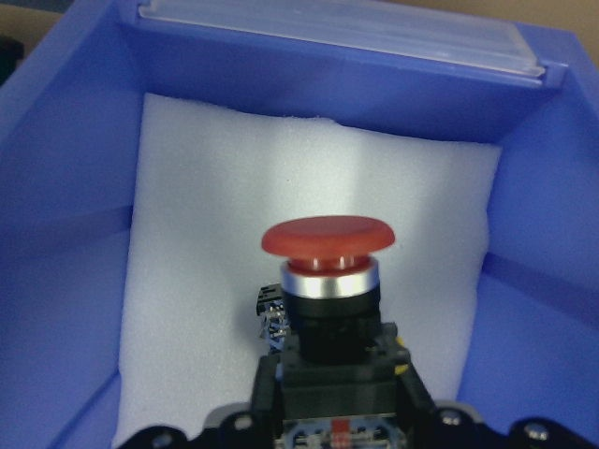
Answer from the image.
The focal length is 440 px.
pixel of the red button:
<328, 238>
